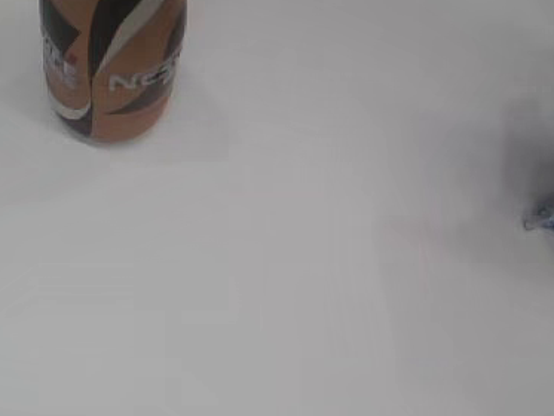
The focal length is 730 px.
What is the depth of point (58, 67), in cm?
29.6
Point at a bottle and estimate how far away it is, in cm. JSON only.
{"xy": [112, 30], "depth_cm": 26.6}
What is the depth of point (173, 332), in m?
0.338
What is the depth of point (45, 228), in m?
0.335
